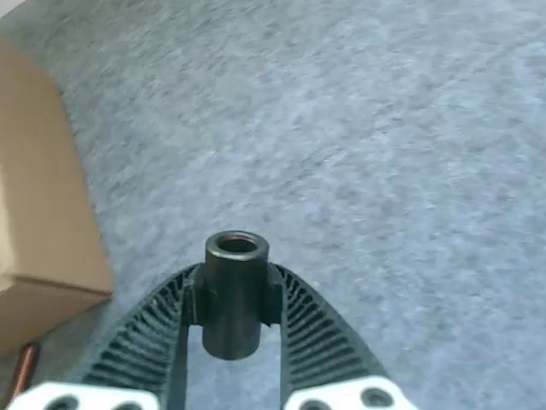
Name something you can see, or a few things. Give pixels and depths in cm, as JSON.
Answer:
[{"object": "black sleeve", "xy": [232, 312], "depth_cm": 11.2}]

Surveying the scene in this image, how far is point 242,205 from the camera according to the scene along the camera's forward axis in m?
0.21

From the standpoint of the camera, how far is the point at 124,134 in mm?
251

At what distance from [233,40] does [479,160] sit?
16.1 cm

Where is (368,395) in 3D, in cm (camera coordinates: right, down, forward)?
(2.0, 3.8, 7.6)

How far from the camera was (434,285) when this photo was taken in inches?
6.45

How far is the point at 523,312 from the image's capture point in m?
0.15

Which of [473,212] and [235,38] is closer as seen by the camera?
[473,212]

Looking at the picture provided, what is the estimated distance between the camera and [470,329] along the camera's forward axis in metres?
0.15

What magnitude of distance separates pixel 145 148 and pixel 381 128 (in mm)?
141

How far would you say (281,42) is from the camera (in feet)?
0.77

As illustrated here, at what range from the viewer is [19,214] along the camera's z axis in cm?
17.7

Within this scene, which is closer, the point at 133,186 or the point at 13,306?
the point at 13,306

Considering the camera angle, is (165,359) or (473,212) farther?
(473,212)

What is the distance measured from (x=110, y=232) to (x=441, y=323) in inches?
7.10

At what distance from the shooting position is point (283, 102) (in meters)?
0.22

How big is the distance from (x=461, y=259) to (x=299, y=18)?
0.545 feet

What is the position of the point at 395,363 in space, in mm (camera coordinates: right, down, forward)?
(53, 67, 159)
